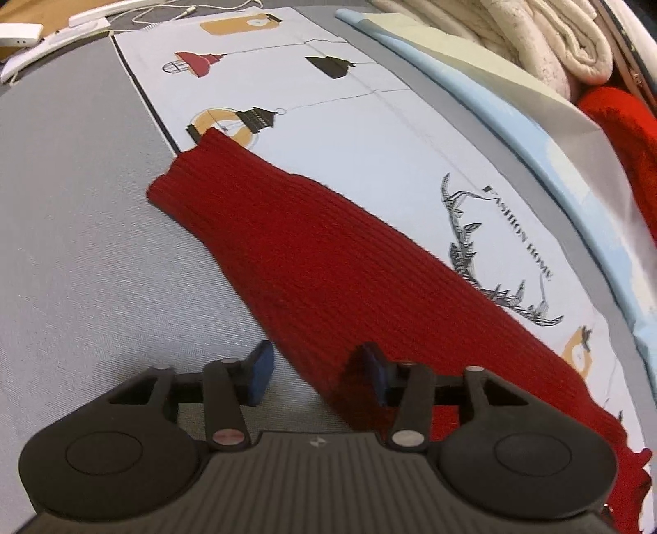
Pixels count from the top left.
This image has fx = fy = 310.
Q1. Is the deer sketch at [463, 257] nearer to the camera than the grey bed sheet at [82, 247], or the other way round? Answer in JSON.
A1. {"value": "grey bed sheet"}

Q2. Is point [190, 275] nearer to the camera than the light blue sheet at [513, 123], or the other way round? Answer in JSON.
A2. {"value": "point [190, 275]"}

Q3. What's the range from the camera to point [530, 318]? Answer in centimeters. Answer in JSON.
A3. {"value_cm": 22.8}

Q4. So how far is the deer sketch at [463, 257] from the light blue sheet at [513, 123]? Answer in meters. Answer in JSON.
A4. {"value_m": 0.317}

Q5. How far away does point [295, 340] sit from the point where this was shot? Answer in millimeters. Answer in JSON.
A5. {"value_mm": 162}

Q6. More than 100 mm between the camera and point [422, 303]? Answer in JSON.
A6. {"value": true}

